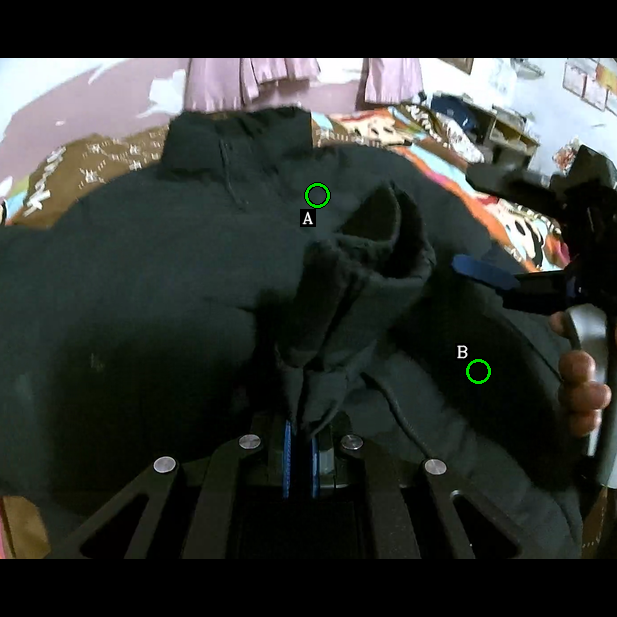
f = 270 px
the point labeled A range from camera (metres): 0.296
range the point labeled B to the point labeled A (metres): 0.247
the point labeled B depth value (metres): 0.171
